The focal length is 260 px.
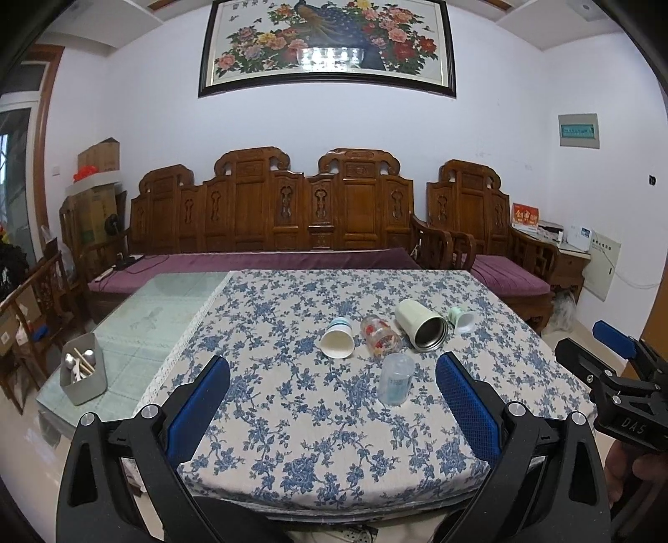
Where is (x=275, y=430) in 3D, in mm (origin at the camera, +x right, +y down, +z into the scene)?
(-95, 239, 363)

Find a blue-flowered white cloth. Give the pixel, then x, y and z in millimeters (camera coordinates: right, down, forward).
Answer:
[292, 418], at (-68, 226, 387)

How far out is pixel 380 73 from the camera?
1.270 m

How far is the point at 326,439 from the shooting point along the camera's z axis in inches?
13.84

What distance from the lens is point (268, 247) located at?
5.263ft

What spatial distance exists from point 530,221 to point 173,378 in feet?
7.518

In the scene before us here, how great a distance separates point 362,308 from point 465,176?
141.6 centimetres

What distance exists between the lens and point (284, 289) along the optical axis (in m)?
0.842

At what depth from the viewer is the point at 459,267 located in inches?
44.95

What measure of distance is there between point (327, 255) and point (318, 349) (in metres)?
0.977

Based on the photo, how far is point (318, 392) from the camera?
1.469 feet

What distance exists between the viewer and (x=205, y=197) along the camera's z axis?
1.533m

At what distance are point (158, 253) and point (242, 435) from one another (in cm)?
176.4

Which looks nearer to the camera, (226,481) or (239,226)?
(226,481)

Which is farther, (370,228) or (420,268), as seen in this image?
(370,228)

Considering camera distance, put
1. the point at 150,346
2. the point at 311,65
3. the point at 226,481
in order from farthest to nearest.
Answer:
the point at 311,65 > the point at 150,346 > the point at 226,481

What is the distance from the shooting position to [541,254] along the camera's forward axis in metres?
1.226

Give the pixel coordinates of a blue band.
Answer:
[340, 321]

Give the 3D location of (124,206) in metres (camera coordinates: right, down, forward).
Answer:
(-1.751, -0.651, 1.542)

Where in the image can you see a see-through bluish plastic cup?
[395,379]
